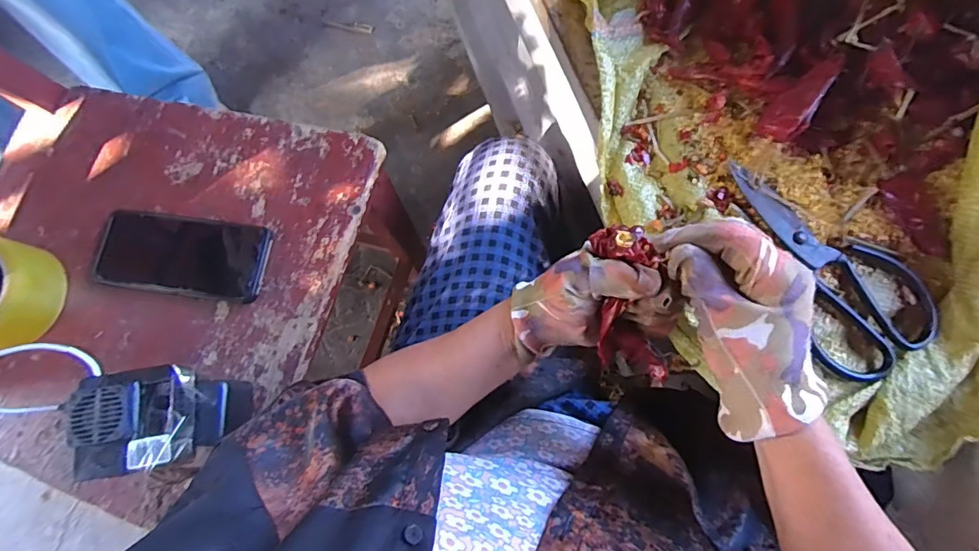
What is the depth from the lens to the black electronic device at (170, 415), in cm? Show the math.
Edge pixels: (66, 432), (253, 402)
Physical span across the line of sight ≈ 15.6 cm
Apparent span = √((253 - 66)² + (432 - 402)²) = 189 px
Focal length ≈ 470 px
Distance = focal length × physical span / apparent span = 470 × 15.6 / 189 = 38.8 cm
